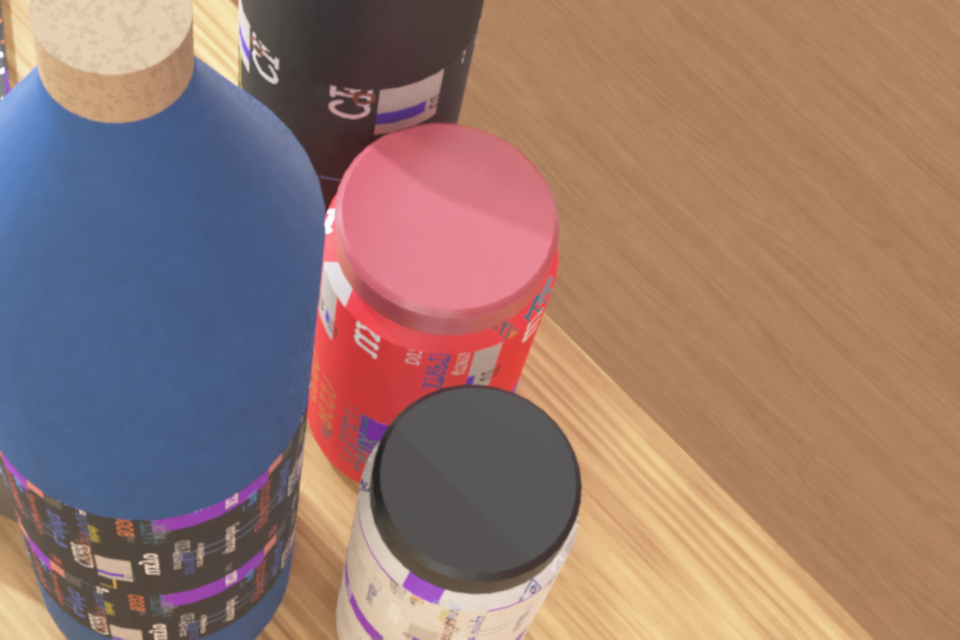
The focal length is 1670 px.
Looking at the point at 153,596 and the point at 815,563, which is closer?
the point at 153,596

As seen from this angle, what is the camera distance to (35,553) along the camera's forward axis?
1.633ft

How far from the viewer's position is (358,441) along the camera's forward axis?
22.43 inches

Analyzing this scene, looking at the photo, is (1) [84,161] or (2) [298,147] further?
(2) [298,147]

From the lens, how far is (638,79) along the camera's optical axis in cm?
185.2

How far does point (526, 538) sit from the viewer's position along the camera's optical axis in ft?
1.506

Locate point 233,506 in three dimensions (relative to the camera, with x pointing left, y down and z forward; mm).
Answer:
(65, 49, 443)

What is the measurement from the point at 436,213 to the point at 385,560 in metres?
0.103

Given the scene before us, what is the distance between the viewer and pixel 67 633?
1.830ft

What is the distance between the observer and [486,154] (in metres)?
0.507

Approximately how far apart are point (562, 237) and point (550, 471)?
128.5 cm

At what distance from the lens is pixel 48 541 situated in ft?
1.536

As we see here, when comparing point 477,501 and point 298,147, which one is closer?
point 298,147

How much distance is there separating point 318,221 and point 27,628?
253mm

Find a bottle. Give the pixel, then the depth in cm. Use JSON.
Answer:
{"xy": [152, 327], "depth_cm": 35.2}

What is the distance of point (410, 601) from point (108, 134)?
0.199 metres

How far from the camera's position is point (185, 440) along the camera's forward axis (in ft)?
1.274

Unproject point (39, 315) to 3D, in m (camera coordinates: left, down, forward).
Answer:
(0.093, -0.001, 0.351)
